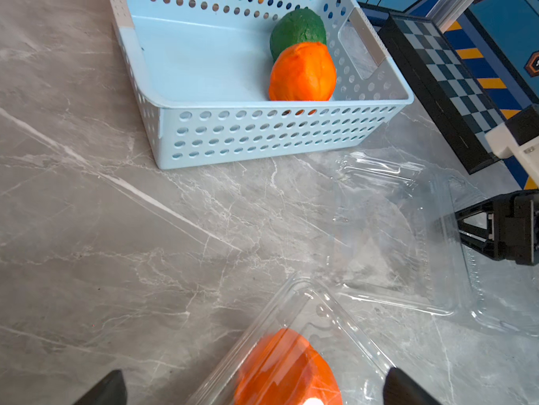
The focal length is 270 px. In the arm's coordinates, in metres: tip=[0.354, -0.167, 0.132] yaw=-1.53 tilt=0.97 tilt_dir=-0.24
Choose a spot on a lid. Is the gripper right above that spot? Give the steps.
Lid: pixel (393, 260)
Spot straight below the gripper: (199, 377)
Gap right in the picture ≈ 0.216 m
Gap up in the picture ≈ 0.112 m
Picture right, in the arm's axes = (cos(yaw), sin(yaw)) = (cos(-1.53), sin(-1.53)) = (0.041, -0.999)
Picture up, in the arm's axes = (-sin(yaw), cos(yaw)) = (0.999, 0.041)
Move = gap right · picture right + gap up · picture up = 0.216 · (0.041, -0.999) + 0.112 · (0.999, 0.041) = (0.121, -0.211) m
Goal = tip + move = (0.354, -0.167) + (0.121, -0.211) = (0.475, -0.378) m
Distance to move = √(0.121² + (-0.211)²) = 0.243 m
Lined up (within 0.02 m)? 0.243 ≥ 0.02, so no
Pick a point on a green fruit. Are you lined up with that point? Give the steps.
Green fruit: pixel (301, 25)
Spot straight below the gripper: (199, 377)
Gap right in the picture ≈ 0.076 m
Gap up in the picture ≈ 0.353 m
Picture right, in the arm's axes = (cos(yaw), sin(yaw)) = (cos(-1.53), sin(-1.53)) = (0.041, -0.999)
Picture up, in the arm's axes = (-sin(yaw), cos(yaw)) = (0.999, 0.041)
Move = gap right · picture right + gap up · picture up = 0.076 · (0.041, -0.999) + 0.353 · (0.999, 0.041) = (0.356, -0.061) m
Goal = tip + move = (0.354, -0.167) + (0.356, -0.061) = (0.710, -0.228) m
Distance to move = √(0.356² + (-0.061)²) = 0.361 m
Lined up (within 0.02 m)? 0.361 ≥ 0.02, so no
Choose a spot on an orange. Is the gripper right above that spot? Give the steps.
Orange: pixel (303, 73)
Spot straight below the gripper: (199, 377)
Gap right in the picture ≈ 0.072 m
Gap up in the picture ≈ 0.267 m
Picture right, in the arm's axes = (cos(yaw), sin(yaw)) = (cos(-1.53), sin(-1.53)) = (0.041, -0.999)
Picture up, in the arm's axes = (-sin(yaw), cos(yaw)) = (0.999, 0.041)
Move = gap right · picture right + gap up · picture up = 0.072 · (0.041, -0.999) + 0.267 · (0.999, 0.041) = (0.270, -0.061) m
Goal = tip + move = (0.354, -0.167) + (0.270, -0.061) = (0.624, -0.228) m
Distance to move = √(0.270² + (-0.061)²) = 0.277 m
Lined up (within 0.02 m)? 0.277 ≥ 0.02, so no
